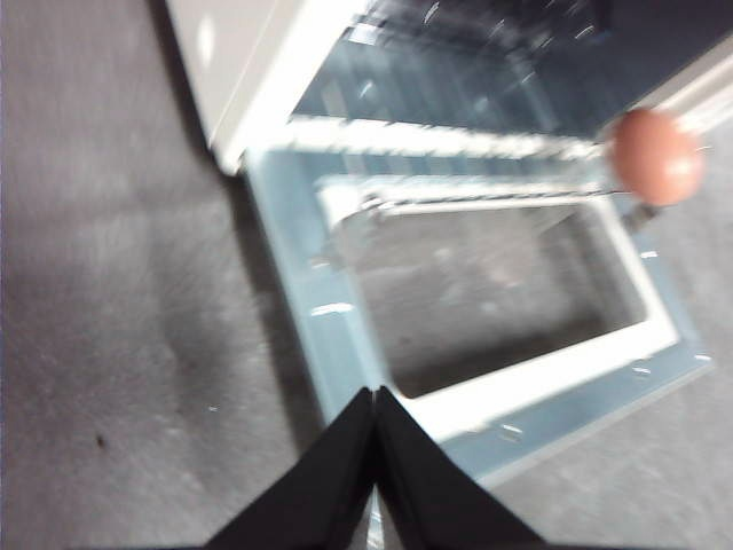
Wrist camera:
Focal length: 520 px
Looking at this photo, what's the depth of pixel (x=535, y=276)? 0.36 m, roughly.
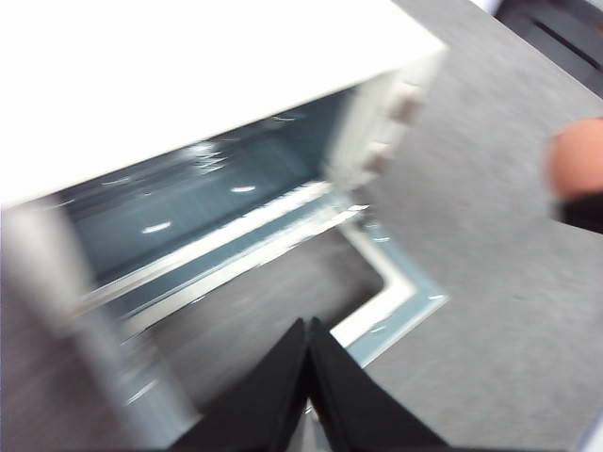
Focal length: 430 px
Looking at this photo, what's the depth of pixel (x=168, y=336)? 0.38 m, roughly.
